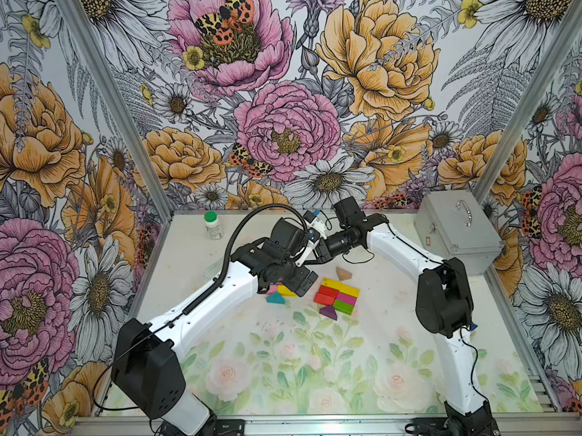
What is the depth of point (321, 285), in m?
1.021
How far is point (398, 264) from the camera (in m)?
0.672
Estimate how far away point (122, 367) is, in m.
0.446
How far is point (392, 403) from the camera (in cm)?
80.8
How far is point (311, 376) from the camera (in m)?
0.848
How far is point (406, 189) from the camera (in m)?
1.208
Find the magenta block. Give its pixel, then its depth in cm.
(343, 297), 99.3 cm
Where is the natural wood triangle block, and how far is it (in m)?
(343, 275), 1.038 m
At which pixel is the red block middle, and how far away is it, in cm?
(319, 297), 98.4 cm
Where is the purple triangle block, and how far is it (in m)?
(328, 311), 0.951 m
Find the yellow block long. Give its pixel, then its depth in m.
(343, 288), 1.013 m
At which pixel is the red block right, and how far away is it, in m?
(330, 292), 1.004 m
